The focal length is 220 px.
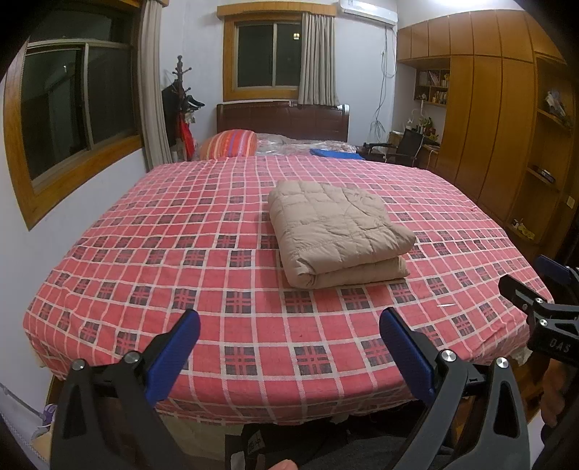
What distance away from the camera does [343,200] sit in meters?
0.411

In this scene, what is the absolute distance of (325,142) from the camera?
105.40 inches

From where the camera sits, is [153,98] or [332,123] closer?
[153,98]

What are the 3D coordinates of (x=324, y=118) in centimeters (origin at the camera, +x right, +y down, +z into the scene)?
(49.8, -176.2, 267.0)

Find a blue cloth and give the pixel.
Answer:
(337, 154)

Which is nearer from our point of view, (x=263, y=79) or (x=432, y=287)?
(x=432, y=287)

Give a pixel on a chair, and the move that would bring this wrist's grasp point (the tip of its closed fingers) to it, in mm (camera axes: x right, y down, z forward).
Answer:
(405, 145), offset (1404, -1254, 2077)

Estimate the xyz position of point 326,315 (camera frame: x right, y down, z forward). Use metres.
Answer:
(0.051, 0.093, 0.289)

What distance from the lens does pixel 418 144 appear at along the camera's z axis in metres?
2.014

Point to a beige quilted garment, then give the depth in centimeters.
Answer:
[335,231], 33.5 centimeters

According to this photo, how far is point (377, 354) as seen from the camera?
0.785ft

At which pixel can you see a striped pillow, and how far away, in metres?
(230,145), 1.694 metres

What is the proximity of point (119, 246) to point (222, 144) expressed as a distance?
1.581 m

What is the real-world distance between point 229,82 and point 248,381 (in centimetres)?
349.8

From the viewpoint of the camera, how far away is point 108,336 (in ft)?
0.731

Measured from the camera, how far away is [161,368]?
0.234ft

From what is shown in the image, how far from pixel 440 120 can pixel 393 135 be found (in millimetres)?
779

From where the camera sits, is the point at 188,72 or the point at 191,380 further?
the point at 188,72

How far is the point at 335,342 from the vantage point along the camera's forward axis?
0.838ft

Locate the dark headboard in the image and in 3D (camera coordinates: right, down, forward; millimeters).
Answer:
[282, 119], at (-77, -1753, 2725)

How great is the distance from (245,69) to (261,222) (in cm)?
319.7

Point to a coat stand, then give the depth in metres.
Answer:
(181, 109), 2.076 metres

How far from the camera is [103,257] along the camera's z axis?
0.354m
